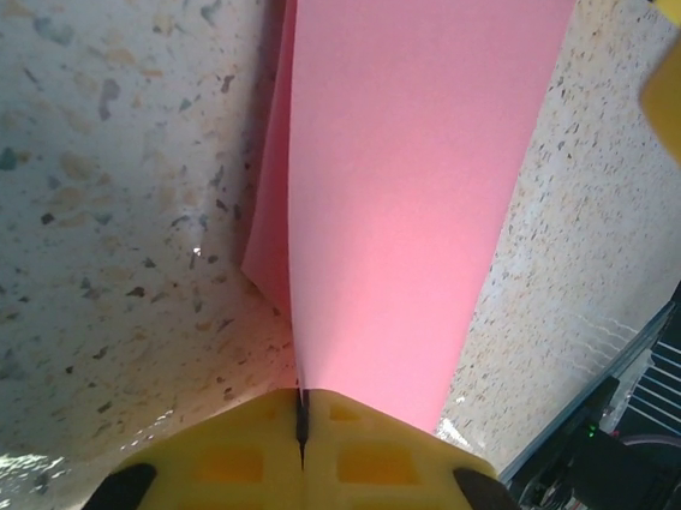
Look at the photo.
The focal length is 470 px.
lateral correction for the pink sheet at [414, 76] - right
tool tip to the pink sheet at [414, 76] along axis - 3.1 centimeters
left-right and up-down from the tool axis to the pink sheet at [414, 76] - 2.2 centimeters to the right and 6.0 centimeters up
